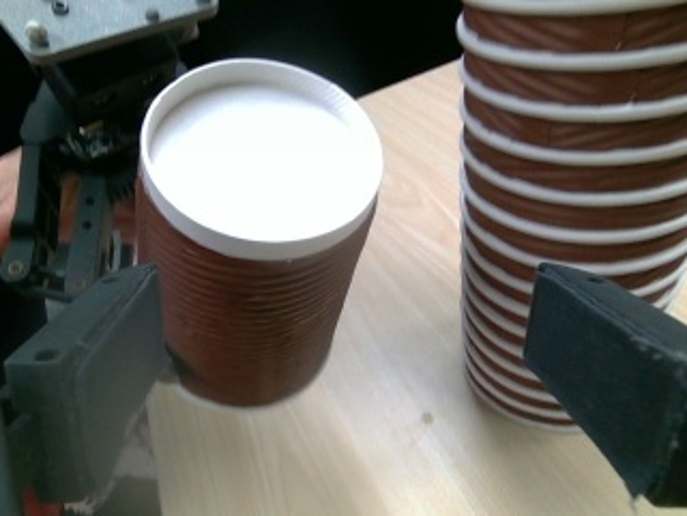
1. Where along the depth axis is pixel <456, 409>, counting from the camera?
About 26.1 cm from the camera.
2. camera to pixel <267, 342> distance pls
It's roughly 13.8 cm from the lens.
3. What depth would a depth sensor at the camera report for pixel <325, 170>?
I'd say 12.2 cm.
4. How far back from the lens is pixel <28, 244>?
Estimated at 15.6 cm.
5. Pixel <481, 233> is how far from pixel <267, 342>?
Looks like 10.2 cm.
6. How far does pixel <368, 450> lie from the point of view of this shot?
Looks like 25.1 cm.
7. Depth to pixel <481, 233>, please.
The depth is 19.3 cm.
